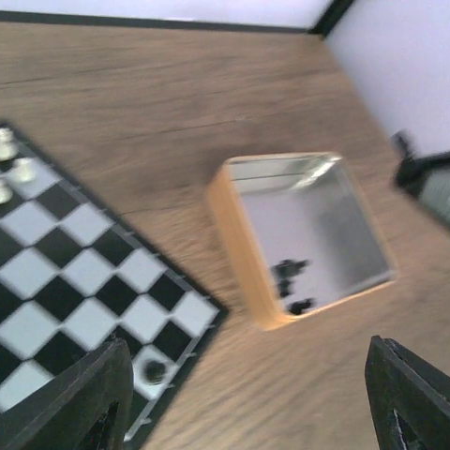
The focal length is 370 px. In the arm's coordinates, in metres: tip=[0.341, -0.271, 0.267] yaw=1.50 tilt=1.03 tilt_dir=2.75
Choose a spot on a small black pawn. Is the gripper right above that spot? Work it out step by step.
Small black pawn: pixel (155, 370)
Going straight down, the gripper lands at: (102, 412)
Error right in the image ≈ 0.033 m
Error up in the image ≈ 0.031 m
Image right, in the arm's axes = (cos(yaw), sin(yaw)) = (cos(1.50), sin(1.50)) = (0.071, 0.997)
Image up, in the arm's axes = (-sin(yaw), cos(yaw)) = (-0.997, 0.071)
Move = error right × image right + error up × image up = 0.033 × (0.071, 0.997) + 0.031 × (-0.997, 0.071) = (-0.029, 0.035) m
New position = tip + move = (0.341, -0.271) + (-0.029, 0.035) = (0.312, -0.236) m
Length of the move = √((-0.029)² + 0.035²) = 0.045 m
Lined up (within 0.02 m)? 0.045 ≥ 0.02, so no
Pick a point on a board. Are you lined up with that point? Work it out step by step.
Board: pixel (51, 277)
Going straight down, the gripper lands at: (102, 412)
Error right in the image ≈ -0.060 m
Error up in the image ≈ 0.099 m
Image right, in the arm's axes = (cos(yaw), sin(yaw)) = (cos(1.50), sin(1.50)) = (0.071, 0.997)
Image up, in the arm's axes = (-sin(yaw), cos(yaw)) = (-0.997, 0.071)
Move = error right × image right + error up × image up = -0.060 × (0.071, 0.997) + 0.099 × (-0.997, 0.071) = (-0.103, -0.053) m
New position = tip + move = (0.341, -0.271) + (-0.103, -0.053) = (0.238, -0.324) m
Length of the move = √((-0.103)² + (-0.053)²) = 0.116 m
Lined up (within 0.02 m)? 0.116 ≥ 0.02, so no
